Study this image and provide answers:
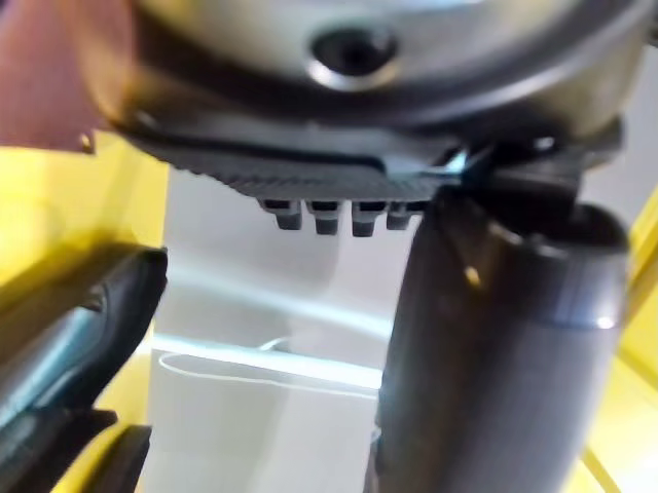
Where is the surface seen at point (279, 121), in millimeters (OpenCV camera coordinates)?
(-11, -24, 52)

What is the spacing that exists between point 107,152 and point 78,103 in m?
0.029

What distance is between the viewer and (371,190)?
0.228ft

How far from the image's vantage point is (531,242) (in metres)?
0.047

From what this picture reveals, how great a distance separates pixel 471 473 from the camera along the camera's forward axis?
0.055 meters

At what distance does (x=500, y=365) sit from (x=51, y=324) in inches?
3.56

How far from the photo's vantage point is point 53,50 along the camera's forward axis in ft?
0.191

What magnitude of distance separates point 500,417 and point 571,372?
0.042 ft

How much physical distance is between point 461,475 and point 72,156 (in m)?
0.111

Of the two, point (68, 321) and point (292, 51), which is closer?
point (292, 51)

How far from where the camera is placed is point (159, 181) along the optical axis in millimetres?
123

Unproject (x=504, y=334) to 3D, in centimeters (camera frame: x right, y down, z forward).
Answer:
(2.4, 1.1, 4.6)

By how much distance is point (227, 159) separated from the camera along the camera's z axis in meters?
0.061

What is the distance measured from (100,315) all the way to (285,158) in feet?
0.210

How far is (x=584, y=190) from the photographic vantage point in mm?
229

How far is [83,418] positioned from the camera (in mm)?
76

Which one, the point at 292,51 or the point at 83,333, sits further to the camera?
the point at 83,333

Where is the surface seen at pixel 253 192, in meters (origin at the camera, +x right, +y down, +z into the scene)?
(-0.023, -0.018, 0.079)

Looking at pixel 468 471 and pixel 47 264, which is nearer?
pixel 468 471

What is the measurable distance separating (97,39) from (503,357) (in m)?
0.073

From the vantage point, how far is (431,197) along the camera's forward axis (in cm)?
6.7
